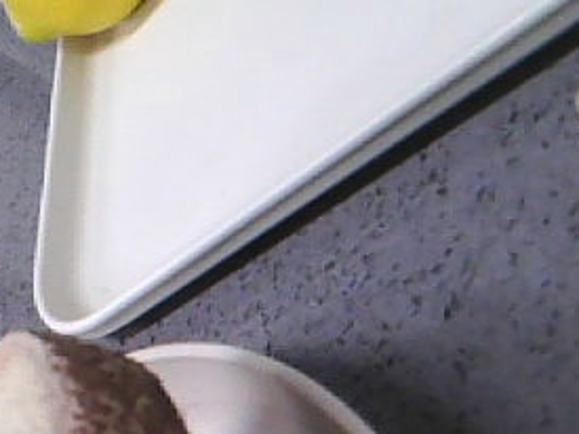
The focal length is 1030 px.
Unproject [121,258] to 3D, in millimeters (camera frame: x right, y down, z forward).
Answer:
(-49, 12, 299)

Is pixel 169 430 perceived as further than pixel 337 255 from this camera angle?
No

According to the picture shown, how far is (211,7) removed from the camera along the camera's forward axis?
32.8 centimetres

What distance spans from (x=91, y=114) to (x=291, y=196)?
0.449 ft

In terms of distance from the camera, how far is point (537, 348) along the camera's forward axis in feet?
0.605

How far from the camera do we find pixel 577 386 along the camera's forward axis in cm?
17.5

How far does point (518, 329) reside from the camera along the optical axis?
0.620 feet

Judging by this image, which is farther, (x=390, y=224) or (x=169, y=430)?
(x=390, y=224)

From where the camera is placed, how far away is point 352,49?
0.862 ft

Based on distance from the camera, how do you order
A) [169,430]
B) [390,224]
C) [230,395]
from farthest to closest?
[390,224] > [230,395] > [169,430]

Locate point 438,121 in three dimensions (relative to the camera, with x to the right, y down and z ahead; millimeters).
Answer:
(31, -20, 231)

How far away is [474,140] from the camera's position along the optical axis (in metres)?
0.221

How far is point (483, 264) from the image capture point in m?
0.203

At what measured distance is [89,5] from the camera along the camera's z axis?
1.105ft

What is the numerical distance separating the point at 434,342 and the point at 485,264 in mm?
17

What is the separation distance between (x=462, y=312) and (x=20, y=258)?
0.652 ft

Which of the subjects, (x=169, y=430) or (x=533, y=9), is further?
(x=533, y=9)

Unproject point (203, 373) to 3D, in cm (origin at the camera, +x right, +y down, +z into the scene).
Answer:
(-1.7, 3.1, 20.3)

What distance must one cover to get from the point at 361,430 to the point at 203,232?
12.0 cm

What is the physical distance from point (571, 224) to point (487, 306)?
20mm

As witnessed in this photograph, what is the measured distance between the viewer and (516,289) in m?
0.194

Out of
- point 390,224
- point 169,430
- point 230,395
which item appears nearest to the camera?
point 169,430

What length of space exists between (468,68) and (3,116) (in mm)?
264
